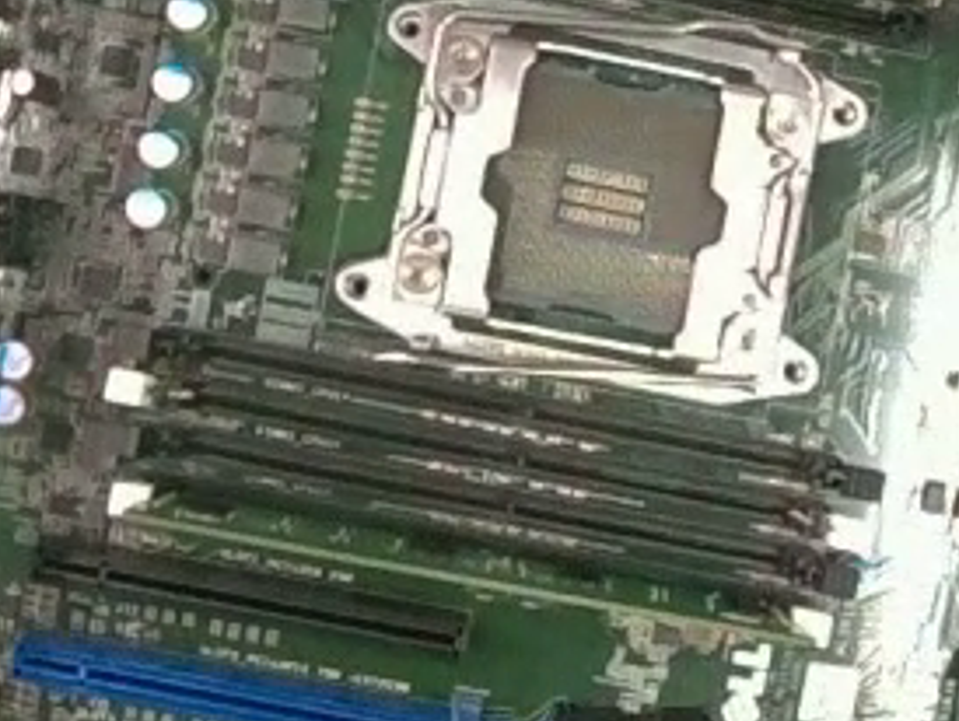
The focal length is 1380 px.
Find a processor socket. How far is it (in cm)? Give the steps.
Location: (610, 169)
Edges: (406, 158), (795, 233)
Span in pixels = sqrt((795 - 406)**2 + (233 - 158)**2) = 396 px
True span ~ 8.5 cm
Depth = focal length * true span / span in pixels = 1380 * 8.5 / 396 = 29.6 cm
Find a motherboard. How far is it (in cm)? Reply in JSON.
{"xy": [470, 215], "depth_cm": 29.0}
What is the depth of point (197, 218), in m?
0.295
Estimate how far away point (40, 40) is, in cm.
29.5
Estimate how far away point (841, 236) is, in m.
0.300
